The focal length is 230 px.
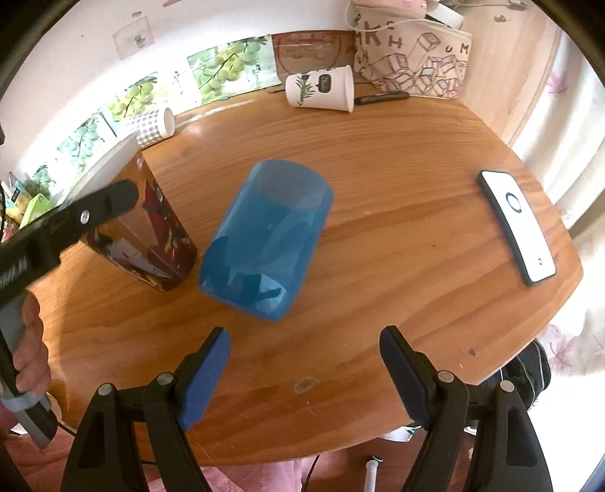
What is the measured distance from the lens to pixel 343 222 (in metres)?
0.199

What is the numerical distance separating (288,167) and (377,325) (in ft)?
0.426

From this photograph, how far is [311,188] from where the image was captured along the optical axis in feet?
0.493

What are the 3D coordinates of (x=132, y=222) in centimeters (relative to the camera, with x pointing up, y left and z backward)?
(2.5, 9.9, -10.5)

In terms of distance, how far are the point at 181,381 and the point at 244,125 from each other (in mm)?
316

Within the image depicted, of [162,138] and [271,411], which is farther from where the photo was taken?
[162,138]

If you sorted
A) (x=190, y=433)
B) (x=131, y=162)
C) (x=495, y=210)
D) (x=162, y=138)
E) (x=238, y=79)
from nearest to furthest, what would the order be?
(x=131, y=162), (x=190, y=433), (x=495, y=210), (x=162, y=138), (x=238, y=79)

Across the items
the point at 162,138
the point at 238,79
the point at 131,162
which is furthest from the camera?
the point at 238,79

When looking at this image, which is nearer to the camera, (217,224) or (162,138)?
(217,224)

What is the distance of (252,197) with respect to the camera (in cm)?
14.7

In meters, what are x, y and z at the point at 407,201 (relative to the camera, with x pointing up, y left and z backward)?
(0.064, -0.099, -0.206)

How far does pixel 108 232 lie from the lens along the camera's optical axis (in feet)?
0.304

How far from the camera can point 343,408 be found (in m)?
0.141

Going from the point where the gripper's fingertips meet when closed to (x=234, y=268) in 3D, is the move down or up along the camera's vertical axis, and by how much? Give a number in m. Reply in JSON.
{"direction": "up", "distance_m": 0.036}

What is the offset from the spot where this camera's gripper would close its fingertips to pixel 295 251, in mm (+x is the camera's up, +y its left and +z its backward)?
(46, 7, -13)

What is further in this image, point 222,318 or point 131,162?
point 222,318

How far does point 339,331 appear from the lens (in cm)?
16.3

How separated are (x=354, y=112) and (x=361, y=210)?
0.596ft

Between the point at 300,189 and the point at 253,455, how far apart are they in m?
0.195

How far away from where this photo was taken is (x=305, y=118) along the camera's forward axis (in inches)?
10.65

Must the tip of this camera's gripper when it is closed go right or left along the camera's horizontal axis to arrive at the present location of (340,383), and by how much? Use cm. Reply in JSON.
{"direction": "right", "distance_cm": 2.3}

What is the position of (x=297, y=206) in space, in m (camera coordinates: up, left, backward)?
(0.039, 0.006, -0.147)

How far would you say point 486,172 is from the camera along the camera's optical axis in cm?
20.5

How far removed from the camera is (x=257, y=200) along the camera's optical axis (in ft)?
0.479

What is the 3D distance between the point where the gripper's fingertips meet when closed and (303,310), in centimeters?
4.2

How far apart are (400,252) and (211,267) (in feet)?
0.481

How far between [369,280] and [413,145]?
0.635ft
